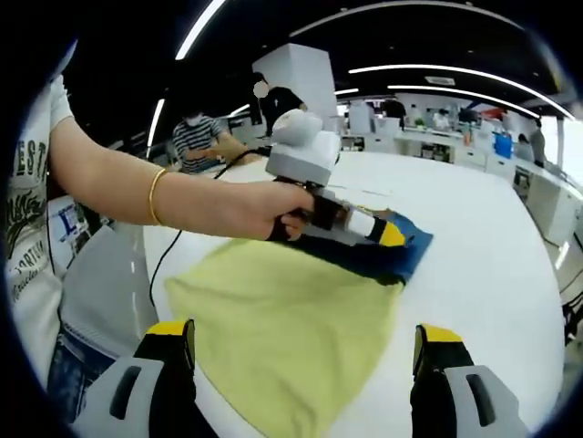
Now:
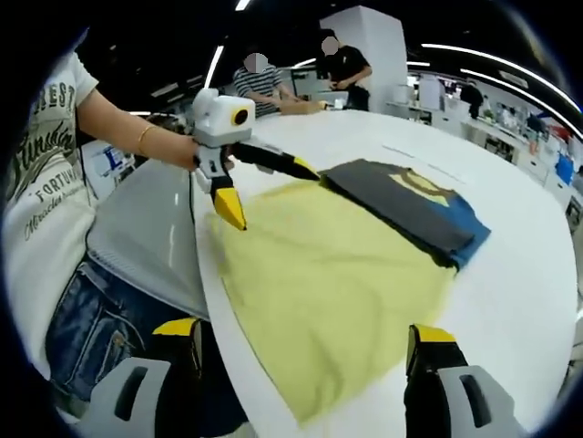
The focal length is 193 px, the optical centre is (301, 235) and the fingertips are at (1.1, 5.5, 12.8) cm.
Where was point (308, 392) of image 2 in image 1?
[287, 428]
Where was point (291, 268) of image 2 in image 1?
[245, 322]
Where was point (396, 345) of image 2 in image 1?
[358, 371]
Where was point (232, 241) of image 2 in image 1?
[189, 305]
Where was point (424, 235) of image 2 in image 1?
[364, 261]
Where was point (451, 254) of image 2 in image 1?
[395, 270]
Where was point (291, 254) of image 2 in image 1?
[242, 309]
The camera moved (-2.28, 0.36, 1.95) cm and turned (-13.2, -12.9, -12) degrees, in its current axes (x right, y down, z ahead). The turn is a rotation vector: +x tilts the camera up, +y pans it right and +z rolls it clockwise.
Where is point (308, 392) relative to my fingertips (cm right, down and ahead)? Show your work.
Match in image 1: (287, 428)
Lens distortion: too large to triangulate
Estimated depth ≈ 12.8 cm
Right of the camera ≈ 0.6 cm
Down from the camera ≈ 13.8 cm
Offset = (right, down, depth) - fingertips = (0.6, 13.8, 12.8) - (1.1, 5.5, 12.8) = (-0.5, 8.3, 0.0) cm
Between the fingers? no
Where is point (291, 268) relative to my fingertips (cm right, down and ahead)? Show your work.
Match in image 1: (245, 322)
Lens distortion: too large to triangulate
Estimated depth ≈ 23.6 cm
Right of the camera = (x - centre x) * depth / focal length = (291 - 301) * 23.6 / 193 = -1.2 cm
Down from the camera = (y - centre y) * depth / focal length = (268 - 235) * 23.6 / 193 = 4.0 cm
Offset = (right, down, depth) - fingertips = (-1.2, 4.0, 23.6) - (1.1, 5.5, 12.8) = (-2.3, -1.5, 10.8) cm
Between the fingers? no
